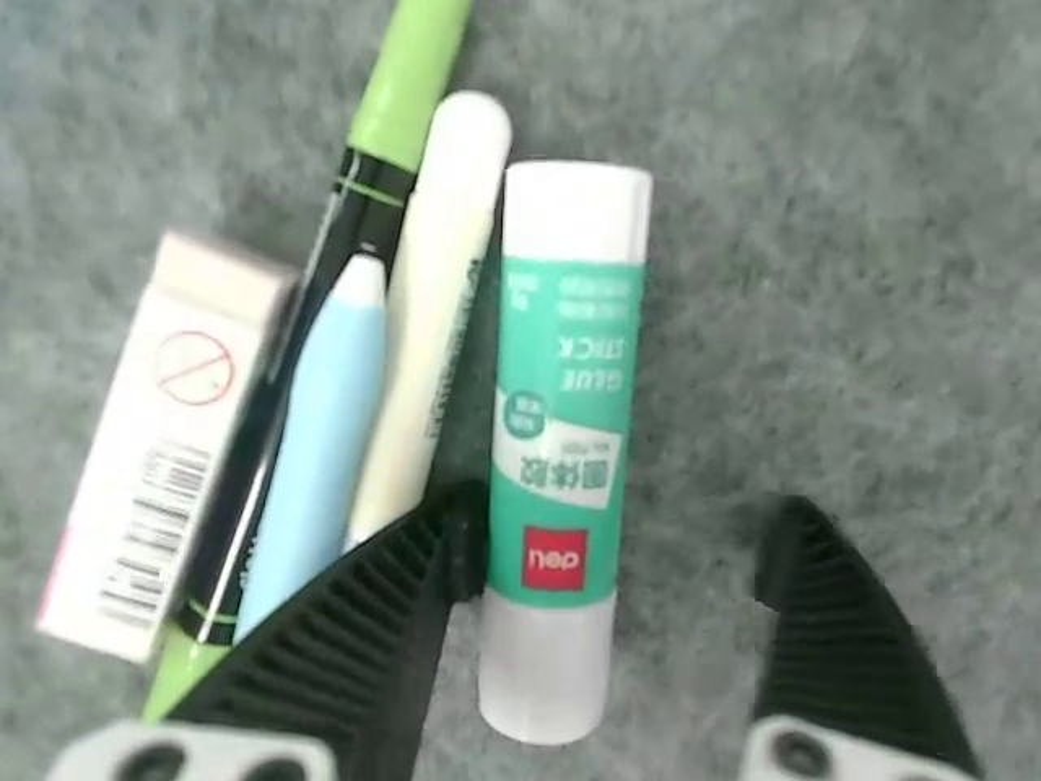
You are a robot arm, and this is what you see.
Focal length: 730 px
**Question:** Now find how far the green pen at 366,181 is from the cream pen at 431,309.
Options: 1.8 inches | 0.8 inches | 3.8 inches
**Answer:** 0.8 inches

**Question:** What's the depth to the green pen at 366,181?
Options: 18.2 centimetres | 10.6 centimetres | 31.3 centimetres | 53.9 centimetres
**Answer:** 10.6 centimetres

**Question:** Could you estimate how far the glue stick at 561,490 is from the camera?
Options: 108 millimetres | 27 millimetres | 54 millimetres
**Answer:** 108 millimetres

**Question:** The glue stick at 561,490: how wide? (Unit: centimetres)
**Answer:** 2.0 centimetres.

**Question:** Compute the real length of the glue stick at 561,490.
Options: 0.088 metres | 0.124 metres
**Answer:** 0.088 metres

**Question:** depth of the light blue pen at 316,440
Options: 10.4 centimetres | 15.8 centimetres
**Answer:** 10.4 centimetres

